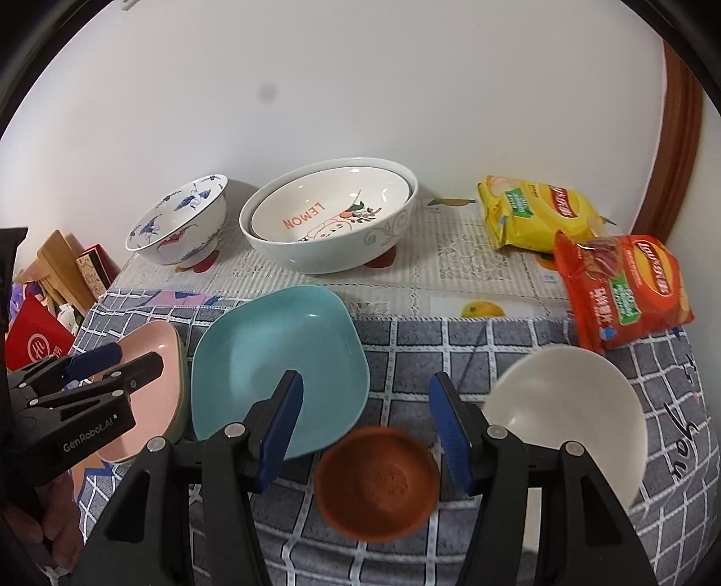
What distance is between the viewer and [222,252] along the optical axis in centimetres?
35.5

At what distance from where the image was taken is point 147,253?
26.8 cm

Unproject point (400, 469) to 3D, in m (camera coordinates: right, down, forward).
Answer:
(0.021, 0.101, 0.152)

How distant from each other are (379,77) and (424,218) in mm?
199

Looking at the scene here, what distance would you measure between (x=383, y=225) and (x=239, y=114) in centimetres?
29.7

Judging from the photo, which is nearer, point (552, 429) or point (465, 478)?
point (465, 478)

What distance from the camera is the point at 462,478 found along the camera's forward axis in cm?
6.7

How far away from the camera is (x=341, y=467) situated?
150mm

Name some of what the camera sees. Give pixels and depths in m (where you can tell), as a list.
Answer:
- plain cream bowl (572,415): 0.139 m
- yellow packet (536,212): 0.247 m
- red packet (627,289)

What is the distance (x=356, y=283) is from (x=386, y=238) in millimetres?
55

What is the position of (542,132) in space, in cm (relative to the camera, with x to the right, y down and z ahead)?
(24.3, -24.0, 26.8)

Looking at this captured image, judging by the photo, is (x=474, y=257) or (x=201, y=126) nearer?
(x=474, y=257)

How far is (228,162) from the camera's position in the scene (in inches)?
14.06

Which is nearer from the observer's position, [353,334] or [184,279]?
[353,334]

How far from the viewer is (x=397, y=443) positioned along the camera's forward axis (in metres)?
0.152

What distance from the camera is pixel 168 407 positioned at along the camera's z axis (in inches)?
7.67

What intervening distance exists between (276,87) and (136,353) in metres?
0.373

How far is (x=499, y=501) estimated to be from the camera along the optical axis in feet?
0.156
